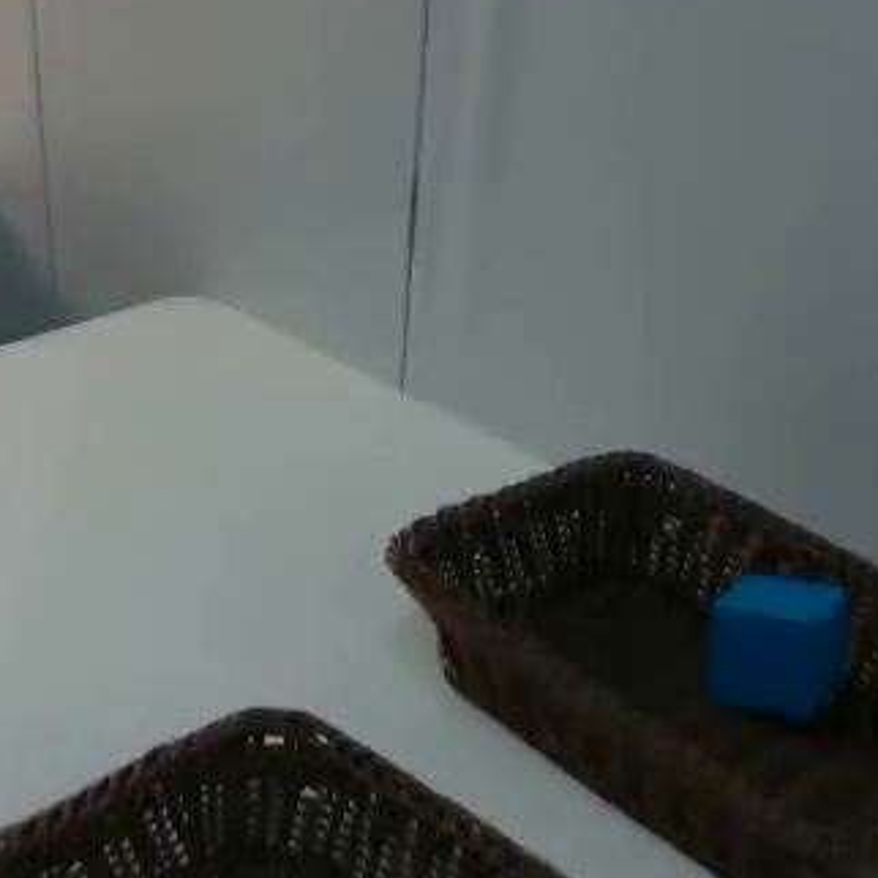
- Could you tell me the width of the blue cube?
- I'd put it at 6.2cm.
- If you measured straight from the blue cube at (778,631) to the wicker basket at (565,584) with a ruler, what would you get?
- Estimated: 14.2cm.
